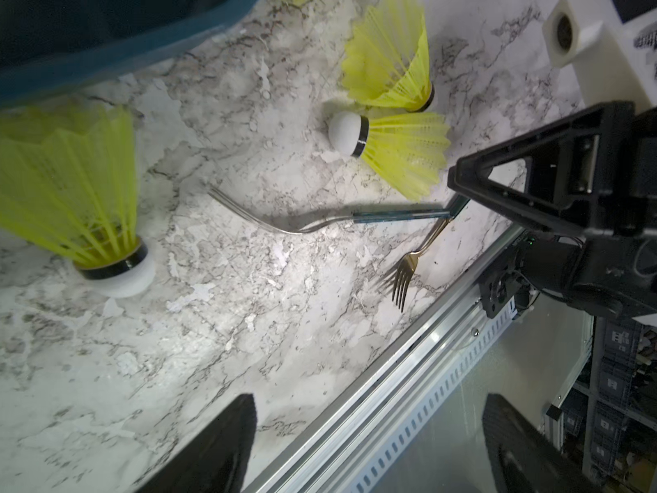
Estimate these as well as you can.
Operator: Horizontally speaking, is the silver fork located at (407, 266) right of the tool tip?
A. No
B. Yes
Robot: B. Yes
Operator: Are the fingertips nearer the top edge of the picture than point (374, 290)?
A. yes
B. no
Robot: B. no
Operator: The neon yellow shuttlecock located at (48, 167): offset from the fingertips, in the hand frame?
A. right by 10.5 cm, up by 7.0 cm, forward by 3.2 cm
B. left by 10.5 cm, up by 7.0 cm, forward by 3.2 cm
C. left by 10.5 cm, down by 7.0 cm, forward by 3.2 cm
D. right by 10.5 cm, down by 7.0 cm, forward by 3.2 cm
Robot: B. left by 10.5 cm, up by 7.0 cm, forward by 3.2 cm
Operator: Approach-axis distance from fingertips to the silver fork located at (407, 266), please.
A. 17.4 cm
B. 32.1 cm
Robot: A. 17.4 cm
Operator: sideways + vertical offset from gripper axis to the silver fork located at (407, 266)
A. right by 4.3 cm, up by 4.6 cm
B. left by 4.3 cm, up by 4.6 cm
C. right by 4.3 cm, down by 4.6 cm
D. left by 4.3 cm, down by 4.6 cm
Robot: C. right by 4.3 cm, down by 4.6 cm
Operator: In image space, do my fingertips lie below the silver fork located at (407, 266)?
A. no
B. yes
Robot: B. yes
